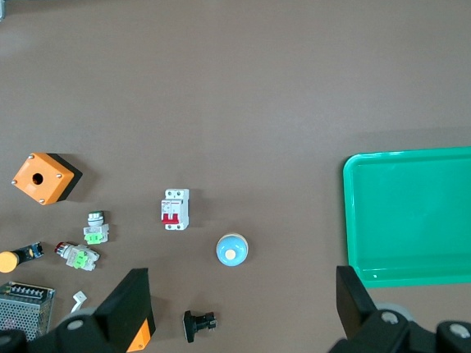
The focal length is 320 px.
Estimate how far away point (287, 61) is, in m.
0.649
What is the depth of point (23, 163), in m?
0.665
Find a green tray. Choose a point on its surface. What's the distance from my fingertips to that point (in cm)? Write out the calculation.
Where the fingertips would meet: pixel (242, 272), depth ≈ 16.4 cm
Green tray: pixel (432, 217), depth ≈ 64.0 cm
Forward = object depth - fingertip depth = 64.0 - 16.4 = 47.6 cm
Right of the fingertips ≈ 35.2 cm
Down from the fingertips ≈ 6.2 cm
Distance = √(forward² + right² + down²) = √(47.6² + 35.2² + 6.2²) = 59.5 cm
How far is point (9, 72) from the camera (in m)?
0.664
